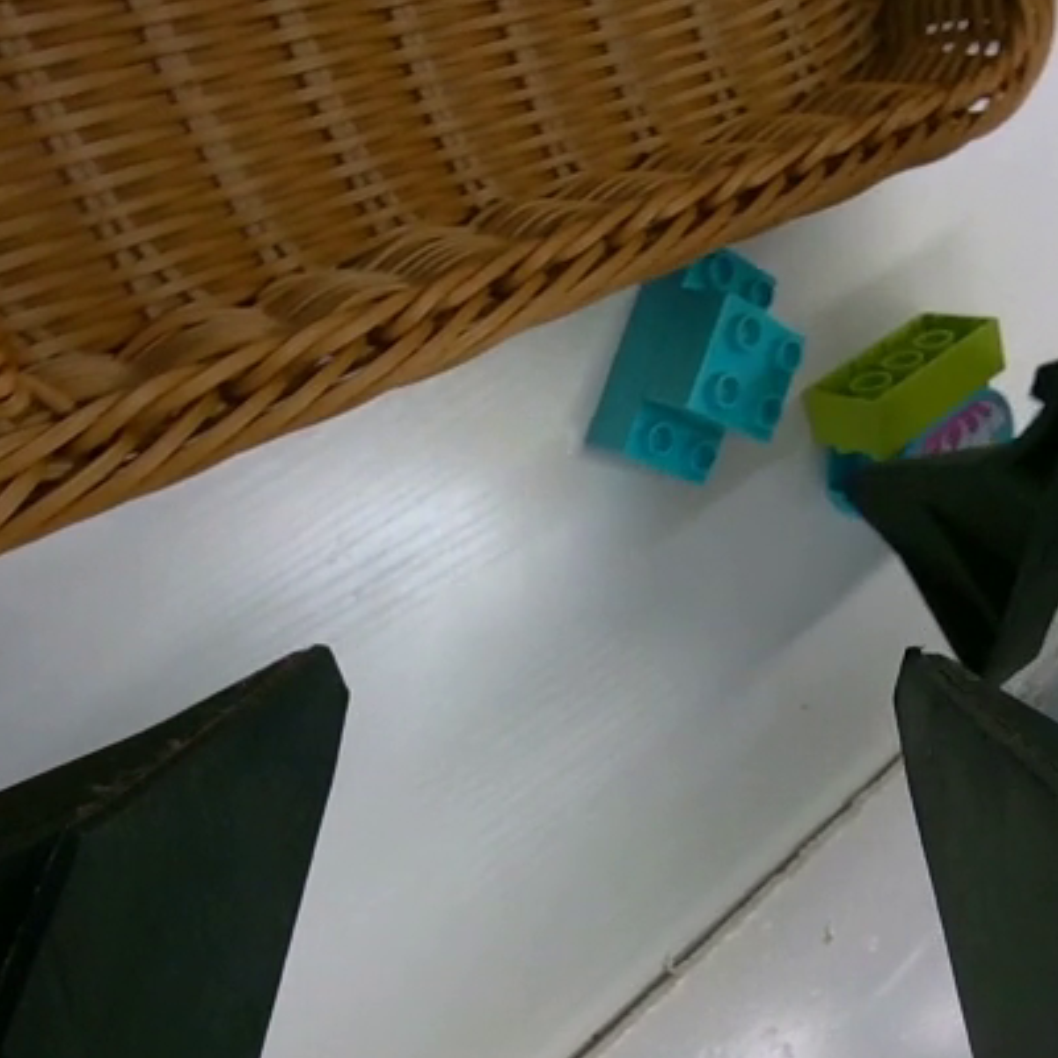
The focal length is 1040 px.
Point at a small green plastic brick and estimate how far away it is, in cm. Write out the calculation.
Position in the image: (882, 397)
Opposite edges: (818, 442), (998, 326)
Apparent span = √((998 - 818)² + (442 - 326)²) = 214 px
True span ≈ 7.1 cm
Depth = focal length × true span / apparent span = 1040 × 7.1 / 214 = 34.5 cm
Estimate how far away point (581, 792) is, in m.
0.319
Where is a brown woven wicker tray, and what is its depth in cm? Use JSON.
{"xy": [172, 186], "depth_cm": 20.8}
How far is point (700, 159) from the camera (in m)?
0.257
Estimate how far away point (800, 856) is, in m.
0.387
